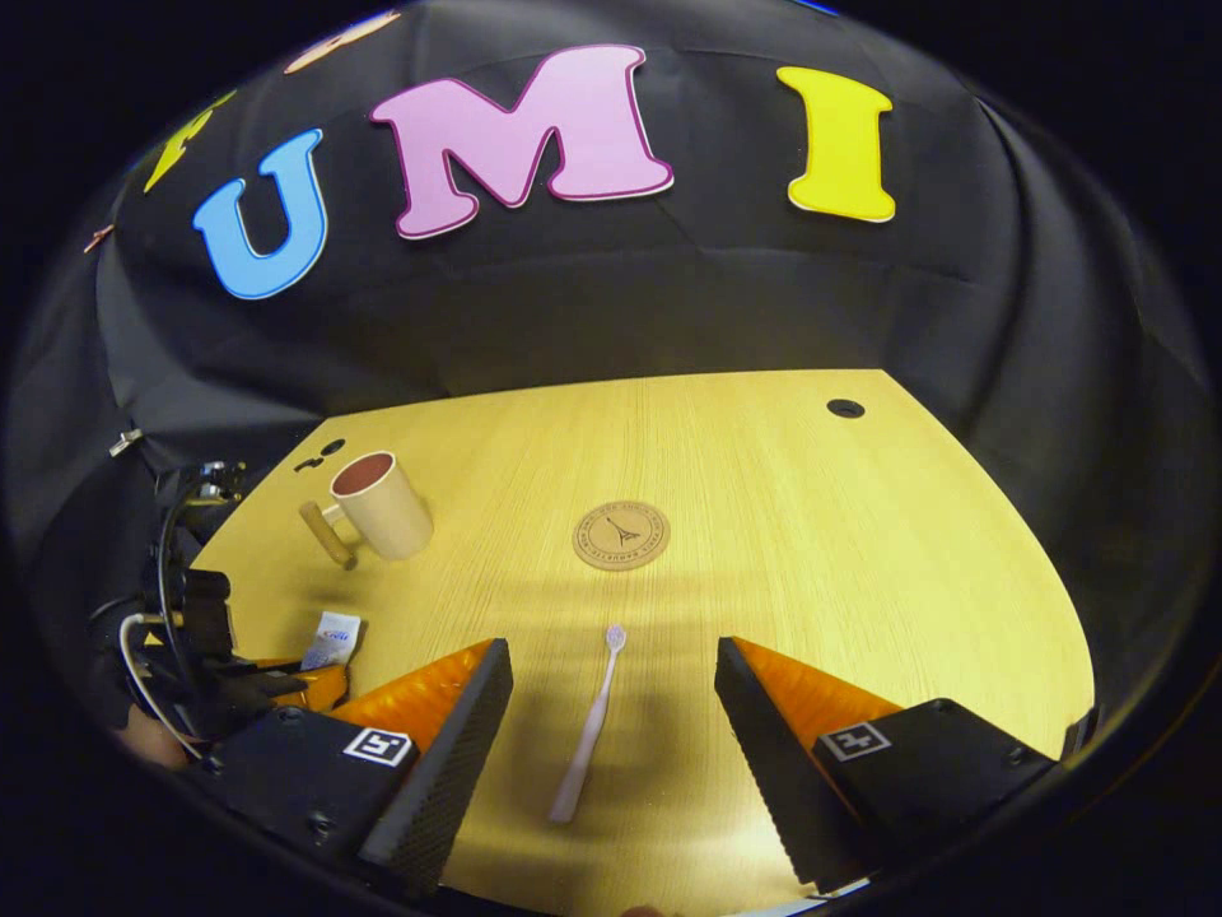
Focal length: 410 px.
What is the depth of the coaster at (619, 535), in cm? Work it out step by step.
Real span ≈ 8.8 cm
Edge pixels: (573, 536), (667, 536)
Span in the image = 667 - 573 = 94 px
Depth = focal length · real span / span in the image = 410 · 8.8 / 94 = 38.4 cm
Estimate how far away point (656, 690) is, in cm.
24.2
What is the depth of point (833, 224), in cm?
37.6
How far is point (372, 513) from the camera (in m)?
0.355
